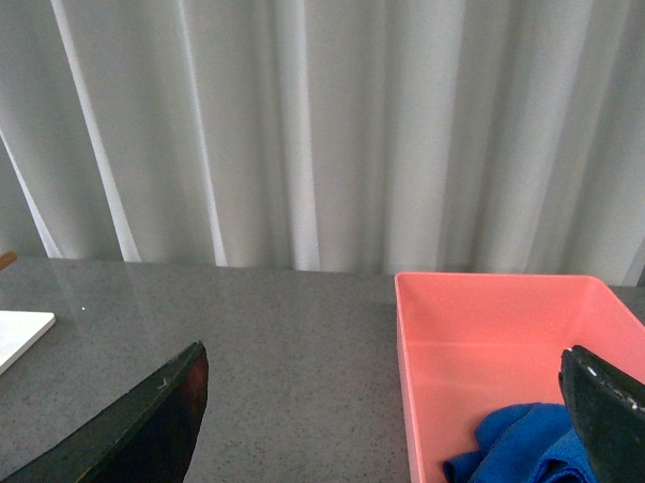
In the gripper frame, the vertical correction needed to align with the bright blue towel @ (525, 458) is 0.237 meters down.
Measured sideways from the fingers, the position of the bright blue towel @ (525, 458) is 0.138 meters to the right.
Along the tool axis, the bright blue towel @ (525, 458) sits beyond the tool tip by 0.139 meters.
